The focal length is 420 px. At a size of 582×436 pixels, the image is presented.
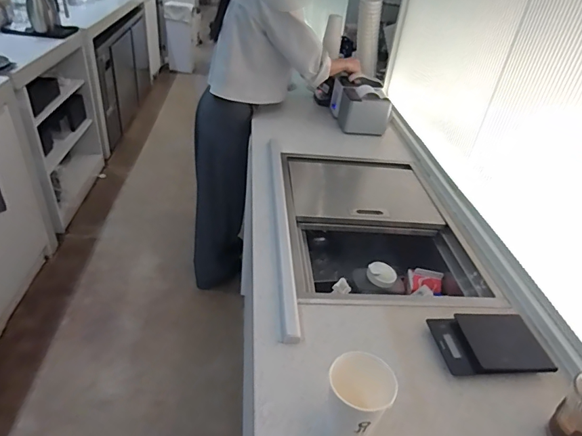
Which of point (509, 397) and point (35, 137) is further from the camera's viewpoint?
point (35, 137)

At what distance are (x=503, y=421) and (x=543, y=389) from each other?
0.103 metres

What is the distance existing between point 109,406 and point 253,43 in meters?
1.303

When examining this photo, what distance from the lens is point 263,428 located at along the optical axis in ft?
1.889

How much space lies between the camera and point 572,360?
706mm

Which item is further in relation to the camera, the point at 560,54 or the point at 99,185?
the point at 99,185

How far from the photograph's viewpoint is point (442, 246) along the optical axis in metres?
1.050

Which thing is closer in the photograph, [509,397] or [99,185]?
[509,397]

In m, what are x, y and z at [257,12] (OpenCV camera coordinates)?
(-0.100, -0.621, 1.279)

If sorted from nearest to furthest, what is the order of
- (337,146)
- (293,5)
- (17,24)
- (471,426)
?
(471,426), (293,5), (337,146), (17,24)

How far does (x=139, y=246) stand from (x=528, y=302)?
1.817 metres

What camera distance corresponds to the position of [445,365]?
2.245ft

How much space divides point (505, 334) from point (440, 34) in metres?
1.128

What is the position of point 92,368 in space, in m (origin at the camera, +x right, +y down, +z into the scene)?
(-0.733, 0.557, 1.526)

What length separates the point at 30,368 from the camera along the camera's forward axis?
1.478 meters

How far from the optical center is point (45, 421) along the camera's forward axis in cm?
133.6

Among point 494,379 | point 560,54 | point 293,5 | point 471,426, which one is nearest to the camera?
point 471,426

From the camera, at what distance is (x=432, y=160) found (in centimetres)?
128.8

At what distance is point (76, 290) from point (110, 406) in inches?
24.56

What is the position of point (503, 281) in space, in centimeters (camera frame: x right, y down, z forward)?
(45.8, 13.9, 89.5)

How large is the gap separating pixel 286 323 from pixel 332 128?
1187 millimetres

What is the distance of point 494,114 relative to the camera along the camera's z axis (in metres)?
0.998

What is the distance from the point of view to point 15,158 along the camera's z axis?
1633 mm
